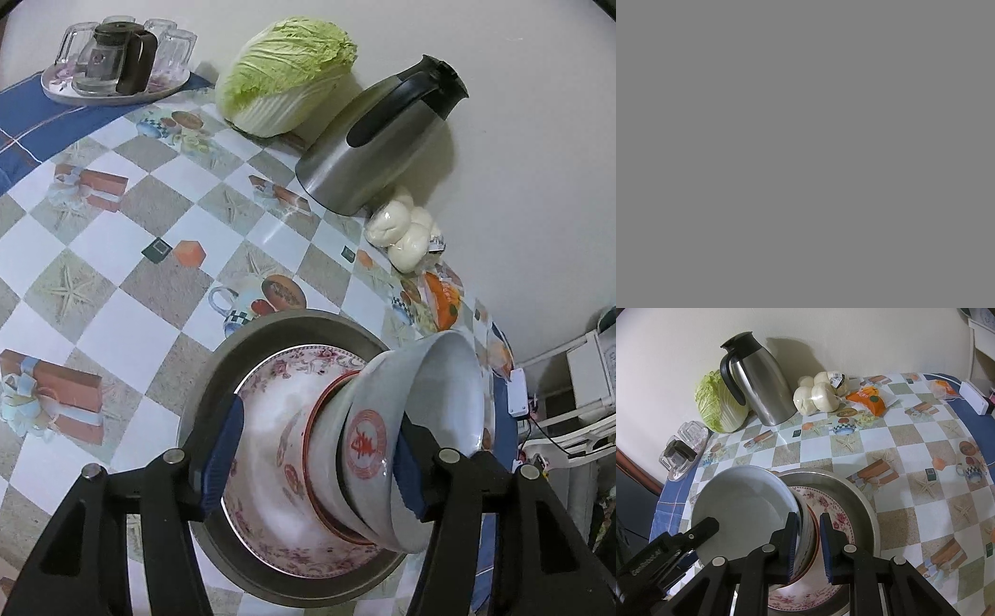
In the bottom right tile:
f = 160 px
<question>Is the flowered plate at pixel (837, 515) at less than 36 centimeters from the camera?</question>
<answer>Yes.</answer>
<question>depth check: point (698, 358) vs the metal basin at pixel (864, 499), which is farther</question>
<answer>Point (698, 358).</answer>
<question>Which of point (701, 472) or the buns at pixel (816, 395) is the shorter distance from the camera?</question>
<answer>The buns at pixel (816, 395).</answer>
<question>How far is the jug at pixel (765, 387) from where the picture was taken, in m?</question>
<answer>0.382 meters.</answer>
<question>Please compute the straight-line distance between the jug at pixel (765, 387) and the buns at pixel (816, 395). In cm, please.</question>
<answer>13.3 centimeters.</answer>
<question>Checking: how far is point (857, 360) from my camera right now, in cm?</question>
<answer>42.6 centimeters.</answer>
